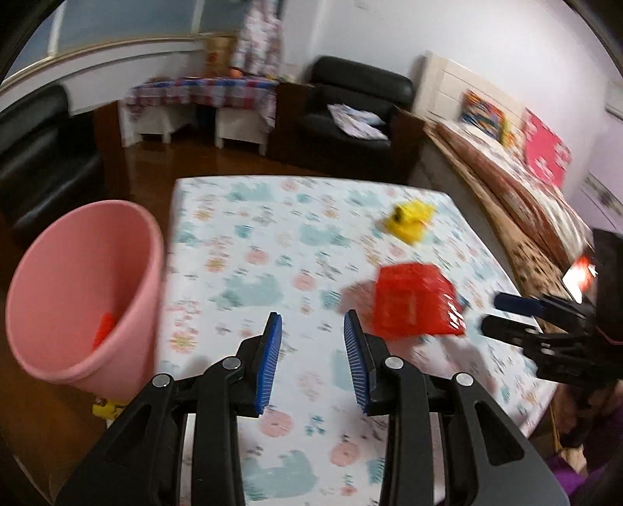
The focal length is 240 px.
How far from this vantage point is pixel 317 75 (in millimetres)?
1453

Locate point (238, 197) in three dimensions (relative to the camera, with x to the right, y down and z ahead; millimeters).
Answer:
(-101, -81, 311)

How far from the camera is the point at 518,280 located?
38.6 cm

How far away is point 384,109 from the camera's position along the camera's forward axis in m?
1.453

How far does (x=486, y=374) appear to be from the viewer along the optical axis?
189mm

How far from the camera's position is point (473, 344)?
0.714 feet

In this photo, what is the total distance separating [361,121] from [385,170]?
34.2 cm

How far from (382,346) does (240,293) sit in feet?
0.523

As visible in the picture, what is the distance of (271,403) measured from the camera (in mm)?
152

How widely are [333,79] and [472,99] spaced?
1.106 m

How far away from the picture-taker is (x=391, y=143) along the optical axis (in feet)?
4.017

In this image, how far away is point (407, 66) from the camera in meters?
1.381

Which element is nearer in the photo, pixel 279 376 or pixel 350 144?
pixel 279 376

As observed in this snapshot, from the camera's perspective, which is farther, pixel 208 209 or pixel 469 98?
pixel 469 98

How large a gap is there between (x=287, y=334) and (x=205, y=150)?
5.688 feet

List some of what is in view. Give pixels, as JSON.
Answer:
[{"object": "pink bin", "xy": [85, 288]}]

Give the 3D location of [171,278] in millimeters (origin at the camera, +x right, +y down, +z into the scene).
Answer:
(-134, 21, 199)

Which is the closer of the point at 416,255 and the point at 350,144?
the point at 416,255
